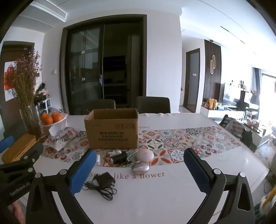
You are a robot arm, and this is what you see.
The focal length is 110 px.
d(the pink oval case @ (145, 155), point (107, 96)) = 1711 mm
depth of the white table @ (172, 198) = 246 mm
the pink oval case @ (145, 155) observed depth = 397 mm
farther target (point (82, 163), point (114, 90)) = Point (114, 90)
